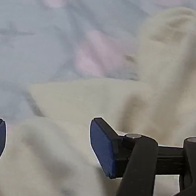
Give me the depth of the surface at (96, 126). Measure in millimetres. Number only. 132
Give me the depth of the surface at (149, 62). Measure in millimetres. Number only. 295
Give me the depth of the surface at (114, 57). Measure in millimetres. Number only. 351
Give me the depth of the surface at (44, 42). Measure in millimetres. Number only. 370
